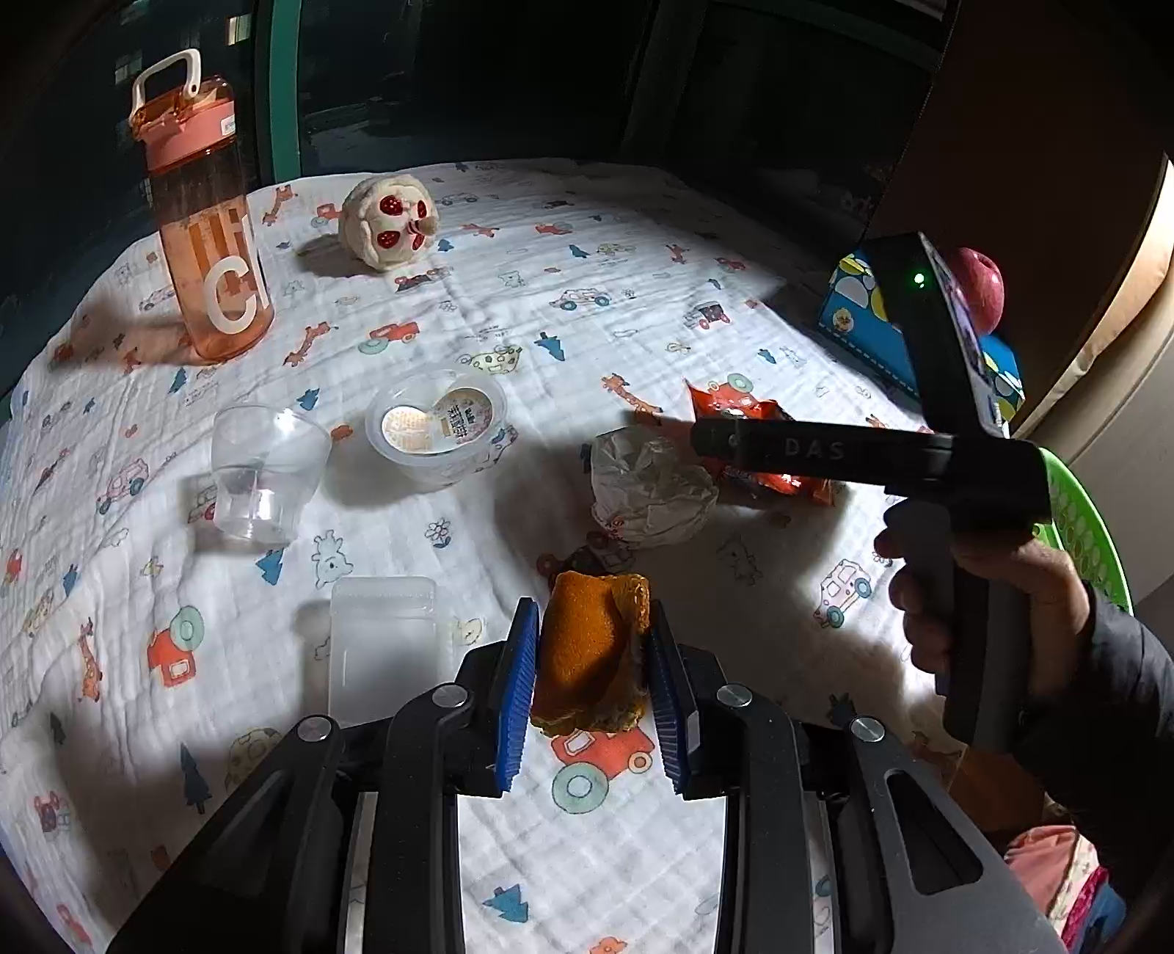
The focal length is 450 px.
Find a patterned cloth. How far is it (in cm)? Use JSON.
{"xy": [514, 294], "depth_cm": 32.7}
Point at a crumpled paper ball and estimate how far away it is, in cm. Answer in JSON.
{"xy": [650, 489], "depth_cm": 17.2}
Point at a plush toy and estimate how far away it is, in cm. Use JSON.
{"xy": [389, 221], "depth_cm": 28.6}
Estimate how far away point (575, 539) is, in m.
0.21
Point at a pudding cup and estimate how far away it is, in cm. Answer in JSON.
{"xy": [437, 430], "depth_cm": 21.1}
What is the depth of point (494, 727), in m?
0.07
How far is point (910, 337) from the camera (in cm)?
12.5
